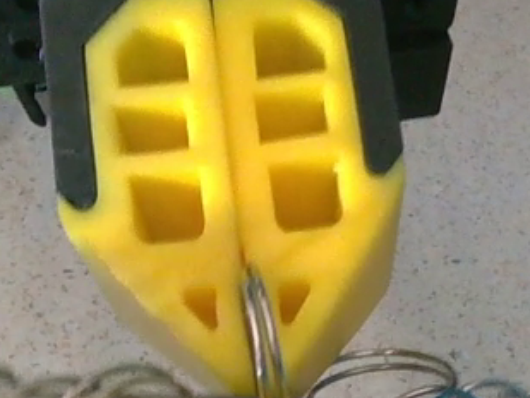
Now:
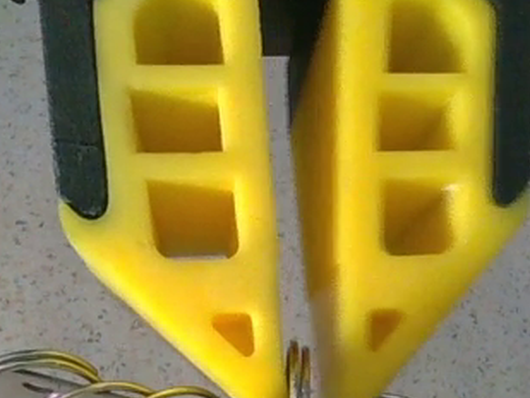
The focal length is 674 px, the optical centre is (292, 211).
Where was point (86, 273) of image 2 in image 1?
[128, 317]
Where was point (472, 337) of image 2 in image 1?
[509, 370]
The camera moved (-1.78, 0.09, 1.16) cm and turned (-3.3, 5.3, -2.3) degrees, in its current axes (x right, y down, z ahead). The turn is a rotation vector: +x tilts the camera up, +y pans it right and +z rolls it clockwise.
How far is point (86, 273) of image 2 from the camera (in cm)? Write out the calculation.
Match in image 1: (128, 317)
Lens distortion: small
With the camera's turn undone = (128, 317) rotated by (3.3, -5.3, 2.3) degrees = (58, 272)
Parallax in x = 58 − 86 = -28 px
Pixels from centre = 58 − 292 = -234 px
Depth = (focal length × move right − pixels from centre × move ahead) / parallax = (674 × (-1.78) − (-234) × 1.16) / (-28) = (-1199.72 − (-271.44)) / (-28) = -928.28 / (-28) = 33.2 cm
